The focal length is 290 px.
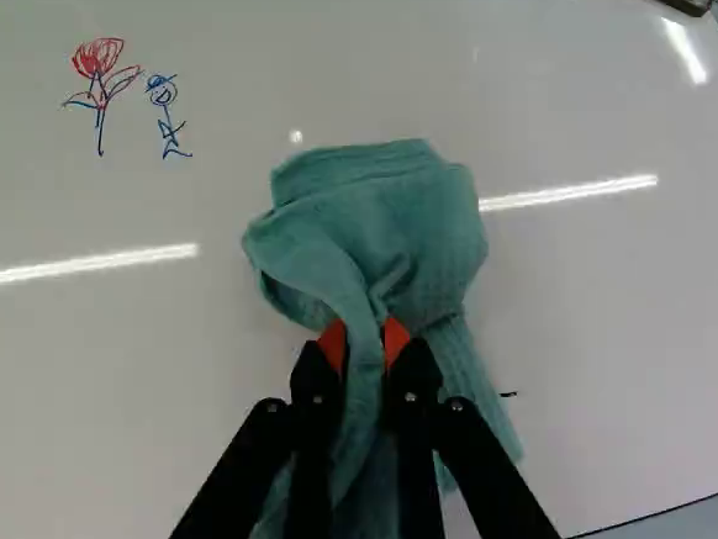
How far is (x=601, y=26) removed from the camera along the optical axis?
0.285 m

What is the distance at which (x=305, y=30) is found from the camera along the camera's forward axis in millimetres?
289

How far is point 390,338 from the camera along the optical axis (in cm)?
13.1

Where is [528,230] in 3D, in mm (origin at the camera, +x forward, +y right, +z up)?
(230, 132, 31)

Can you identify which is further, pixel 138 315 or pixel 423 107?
pixel 423 107

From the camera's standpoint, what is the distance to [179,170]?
25.0 cm

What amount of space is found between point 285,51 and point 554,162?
0.858 ft

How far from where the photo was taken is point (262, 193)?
0.243 m

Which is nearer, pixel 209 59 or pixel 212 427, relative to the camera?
pixel 212 427

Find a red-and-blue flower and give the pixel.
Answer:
(100, 78)

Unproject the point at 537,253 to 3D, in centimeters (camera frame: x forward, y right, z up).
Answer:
(22.5, 13.7, 1.2)

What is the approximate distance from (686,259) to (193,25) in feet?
1.584

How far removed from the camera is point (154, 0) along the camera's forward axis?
11.94 inches

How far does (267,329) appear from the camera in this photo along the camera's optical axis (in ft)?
0.698

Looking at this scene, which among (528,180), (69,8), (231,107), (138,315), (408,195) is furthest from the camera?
(69,8)

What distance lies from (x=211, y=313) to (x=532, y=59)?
357 millimetres

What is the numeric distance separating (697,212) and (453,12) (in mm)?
281

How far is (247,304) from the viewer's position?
0.218m
